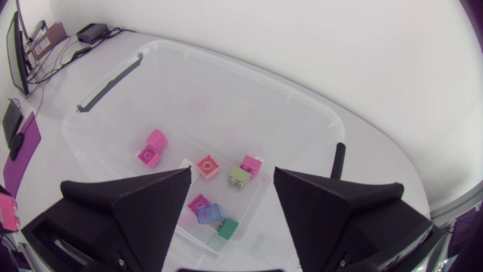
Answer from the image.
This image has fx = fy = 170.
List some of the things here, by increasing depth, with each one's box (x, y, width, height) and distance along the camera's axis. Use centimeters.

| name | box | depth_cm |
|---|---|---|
| blue translucent toy block | [196, 204, 27, 20] | 22.1 |
| pink toy block | [188, 193, 23, 21] | 24.2 |
| clear plastic bin | [63, 40, 281, 213] | 25.1 |
| light green toy block | [228, 166, 23, 23] | 26.3 |
| pink toy block | [240, 156, 22, 22] | 27.9 |
| pink toy block | [137, 144, 24, 24] | 28.1 |
| pink toy block | [195, 154, 25, 26] | 28.2 |
| pink toy block | [146, 129, 21, 24] | 28.5 |

